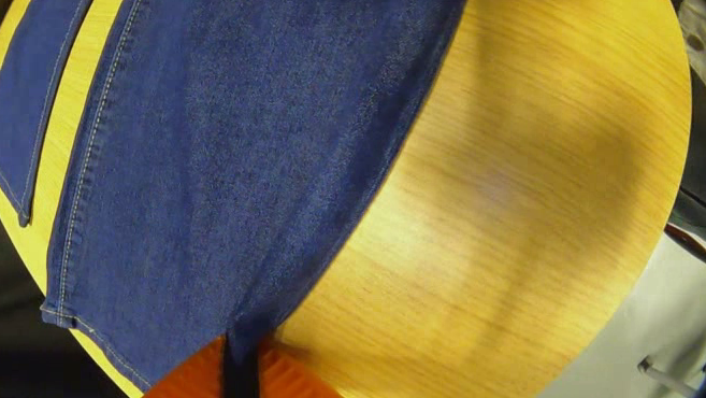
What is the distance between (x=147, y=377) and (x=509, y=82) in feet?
0.805

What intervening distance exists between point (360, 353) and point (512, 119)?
0.358 ft

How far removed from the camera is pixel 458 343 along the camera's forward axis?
4.41 inches

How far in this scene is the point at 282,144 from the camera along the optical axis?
130 mm

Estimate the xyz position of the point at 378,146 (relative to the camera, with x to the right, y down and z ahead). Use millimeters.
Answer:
(9, -20, 118)

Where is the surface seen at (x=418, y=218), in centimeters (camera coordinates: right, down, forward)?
(2.3, 0.7, 11.6)

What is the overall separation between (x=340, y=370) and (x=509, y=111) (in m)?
0.125

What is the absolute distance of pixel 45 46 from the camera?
197 mm

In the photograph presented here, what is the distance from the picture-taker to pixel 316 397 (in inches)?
3.60

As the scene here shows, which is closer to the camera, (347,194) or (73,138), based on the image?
(347,194)

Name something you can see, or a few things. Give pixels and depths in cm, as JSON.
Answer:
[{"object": "yellow wooden table", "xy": [532, 168], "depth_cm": 10.3}]

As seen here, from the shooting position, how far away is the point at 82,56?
18.2 cm

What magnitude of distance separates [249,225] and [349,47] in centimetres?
8.9

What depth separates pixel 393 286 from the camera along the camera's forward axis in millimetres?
119

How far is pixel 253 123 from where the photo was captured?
0.133 m

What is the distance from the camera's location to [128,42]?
158mm

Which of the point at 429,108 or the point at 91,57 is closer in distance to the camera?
the point at 429,108
